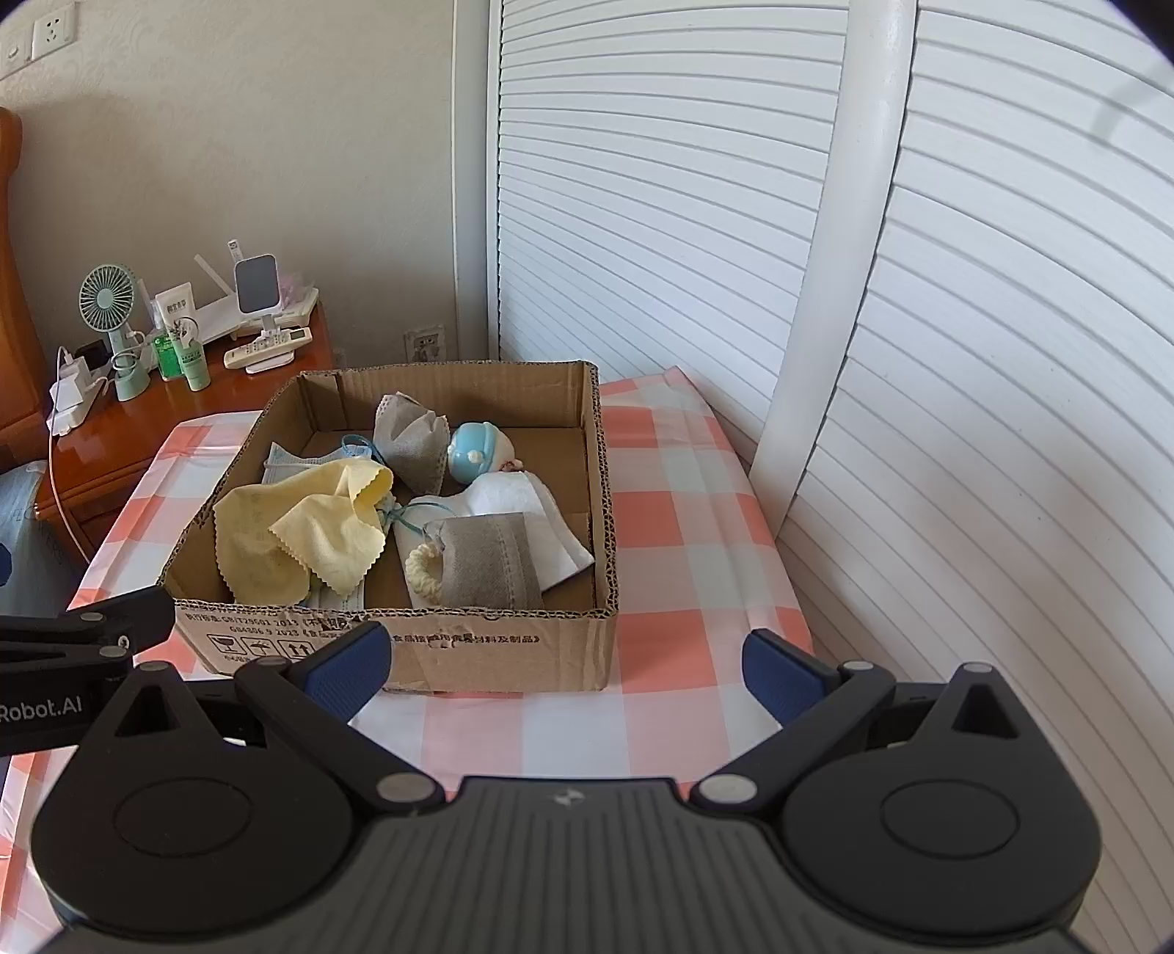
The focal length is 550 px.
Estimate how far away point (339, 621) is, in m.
0.238
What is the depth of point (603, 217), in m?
0.608
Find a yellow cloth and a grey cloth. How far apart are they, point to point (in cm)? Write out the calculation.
Yellow cloth: pixel (315, 521), depth: about 31.6 cm
Grey cloth: pixel (486, 551), depth: about 30.9 cm
Offset across the image: about 11.3 cm
Depth offset = 31.6 - 30.9 = 0.7 cm
Distance = sqrt(offset across the image^2 + depth offset^2) = sqrt(11.3^2 + 0.7^2) = 11.3 cm
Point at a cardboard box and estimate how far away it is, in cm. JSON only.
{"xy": [556, 647], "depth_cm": 25.5}
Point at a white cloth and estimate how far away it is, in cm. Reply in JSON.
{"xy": [499, 492], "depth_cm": 35.5}
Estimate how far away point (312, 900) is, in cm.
3.9
